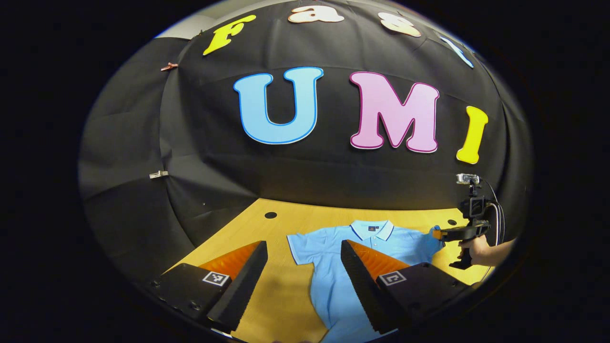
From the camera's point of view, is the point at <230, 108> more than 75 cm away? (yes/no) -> no
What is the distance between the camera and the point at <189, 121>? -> Somewhere near 55.3 cm.
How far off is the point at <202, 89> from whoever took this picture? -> 48.2 cm or so.
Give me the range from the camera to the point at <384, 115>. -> About 41.1 cm from the camera.
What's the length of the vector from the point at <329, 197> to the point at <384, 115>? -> Estimated: 42.5 cm.
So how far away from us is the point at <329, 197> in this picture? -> Close to 62.6 cm.
